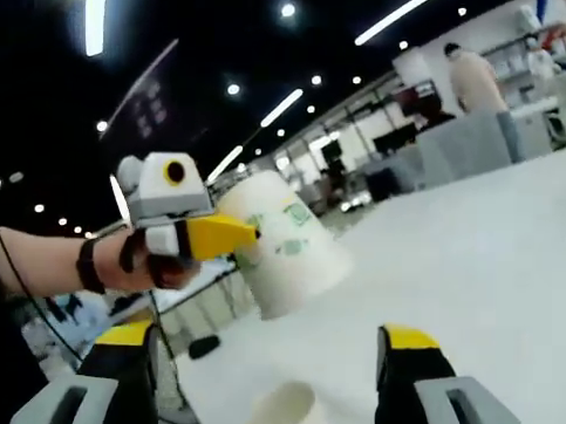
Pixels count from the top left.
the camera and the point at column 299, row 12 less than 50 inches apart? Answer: no
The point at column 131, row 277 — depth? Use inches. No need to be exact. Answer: around 9 inches
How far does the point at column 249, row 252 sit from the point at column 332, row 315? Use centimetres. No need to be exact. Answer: around 42 centimetres
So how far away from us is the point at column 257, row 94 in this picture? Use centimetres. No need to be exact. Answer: around 393 centimetres
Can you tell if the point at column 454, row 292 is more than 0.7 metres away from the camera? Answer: no
